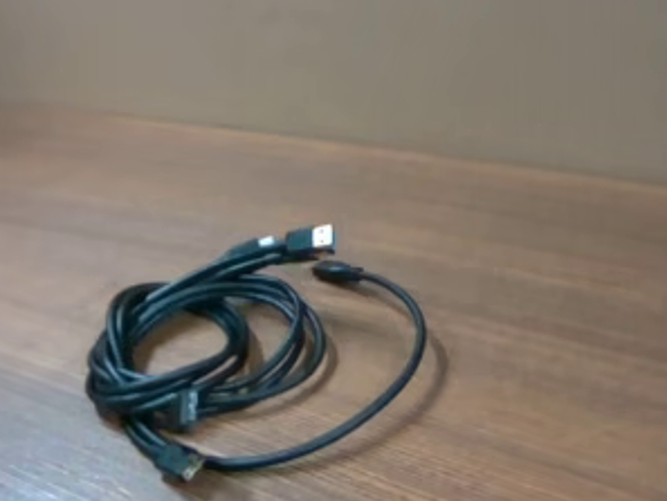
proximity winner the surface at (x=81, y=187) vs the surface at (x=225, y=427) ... surface at (x=225, y=427)
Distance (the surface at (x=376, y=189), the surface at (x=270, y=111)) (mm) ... 186
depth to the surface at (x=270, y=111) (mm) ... 740
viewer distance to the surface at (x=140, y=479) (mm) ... 349
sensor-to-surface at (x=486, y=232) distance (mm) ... 533
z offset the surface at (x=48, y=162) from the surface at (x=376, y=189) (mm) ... 119
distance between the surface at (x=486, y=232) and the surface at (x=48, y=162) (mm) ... 449
